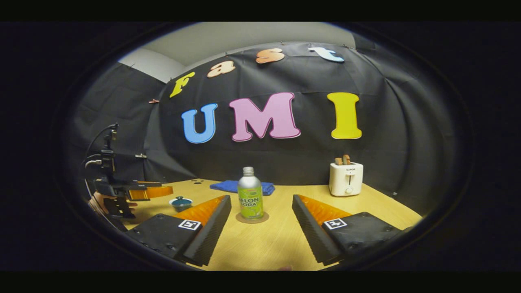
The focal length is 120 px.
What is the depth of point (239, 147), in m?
0.701
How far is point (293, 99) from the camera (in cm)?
56.4
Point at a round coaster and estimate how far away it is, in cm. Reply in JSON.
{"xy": [239, 217], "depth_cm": 33.0}
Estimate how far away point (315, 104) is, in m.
0.536
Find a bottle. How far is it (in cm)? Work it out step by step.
Position in the image: (248, 184)
Opposite edges: (238, 194), (262, 191)
Size in the image = √((262 − 238)² + (194 − 191)²) = 24 px
True size ≈ 6.4 cm
Distance from the camera = focal length × true size ÷ size in the image = 120 × 6.4 ÷ 24 = 32.0 cm
